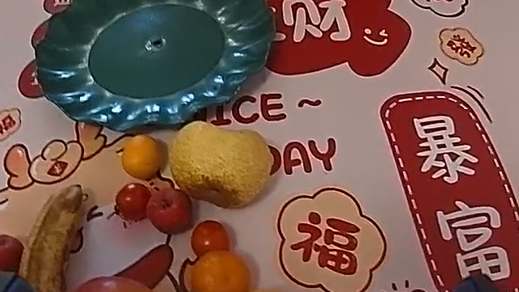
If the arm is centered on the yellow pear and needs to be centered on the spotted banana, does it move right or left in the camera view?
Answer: left
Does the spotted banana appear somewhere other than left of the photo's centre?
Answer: no
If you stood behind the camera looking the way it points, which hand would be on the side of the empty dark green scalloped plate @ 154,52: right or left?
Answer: left
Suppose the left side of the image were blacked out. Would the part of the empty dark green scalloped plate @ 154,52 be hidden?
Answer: yes
